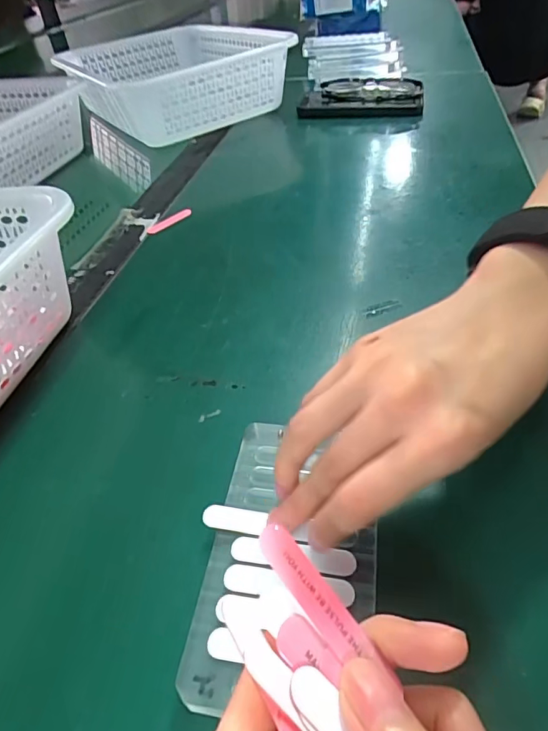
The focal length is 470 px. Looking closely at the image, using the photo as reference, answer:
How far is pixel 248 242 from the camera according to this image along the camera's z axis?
406 mm

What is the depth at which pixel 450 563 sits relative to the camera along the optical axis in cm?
19.8

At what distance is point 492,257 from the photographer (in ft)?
0.656

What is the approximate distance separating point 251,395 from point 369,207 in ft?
0.848

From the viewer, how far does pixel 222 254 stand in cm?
39.7

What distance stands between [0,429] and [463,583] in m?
0.252

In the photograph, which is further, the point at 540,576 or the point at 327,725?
the point at 540,576

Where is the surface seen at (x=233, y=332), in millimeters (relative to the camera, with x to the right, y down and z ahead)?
(-28, -23, 325)

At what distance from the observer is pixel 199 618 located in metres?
0.180

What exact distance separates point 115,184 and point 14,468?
1.869 ft

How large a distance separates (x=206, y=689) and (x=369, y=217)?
0.381 metres

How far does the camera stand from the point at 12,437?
0.262 m

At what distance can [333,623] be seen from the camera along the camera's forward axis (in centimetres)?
11.5

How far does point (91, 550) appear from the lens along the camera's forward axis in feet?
0.707

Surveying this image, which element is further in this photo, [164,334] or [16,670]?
[164,334]

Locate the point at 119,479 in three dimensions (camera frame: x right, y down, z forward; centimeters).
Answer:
(-7.9, 5.9, 24.0)

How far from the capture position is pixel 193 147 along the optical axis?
606 millimetres

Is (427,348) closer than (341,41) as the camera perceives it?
Yes

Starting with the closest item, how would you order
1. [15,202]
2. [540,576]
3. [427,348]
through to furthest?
[427,348], [540,576], [15,202]

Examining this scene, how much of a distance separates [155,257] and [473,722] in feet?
1.220

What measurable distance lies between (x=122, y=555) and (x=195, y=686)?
0.071 m

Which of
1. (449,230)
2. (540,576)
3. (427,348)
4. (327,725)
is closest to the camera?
(327,725)

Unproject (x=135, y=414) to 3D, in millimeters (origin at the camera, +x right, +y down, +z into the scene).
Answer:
(-81, 29, 273)
